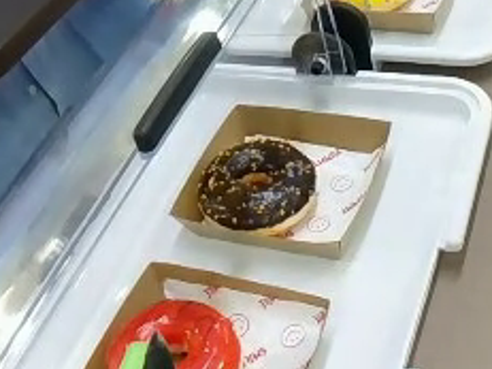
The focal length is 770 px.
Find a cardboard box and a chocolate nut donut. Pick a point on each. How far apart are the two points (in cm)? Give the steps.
Cardboard box: at (352, 141), depth ~ 63.3 cm
Chocolate nut donut: at (258, 186), depth ~ 58.9 cm
Offset in the image plane ~ 8.1 cm
Depth offset = 63.3 - 58.9 = 4.4 cm
Straight-line distance = sqrt(offset in the image plane**2 + depth offset**2) = sqrt(8.1**2 + 4.4**2) = 9.2 cm
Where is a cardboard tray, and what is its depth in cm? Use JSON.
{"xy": [305, 126], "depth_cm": 64.5}
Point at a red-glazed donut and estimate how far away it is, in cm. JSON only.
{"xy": [201, 340], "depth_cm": 48.5}
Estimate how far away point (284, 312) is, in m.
0.520
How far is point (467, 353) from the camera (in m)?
0.485
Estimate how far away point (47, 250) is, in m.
0.362
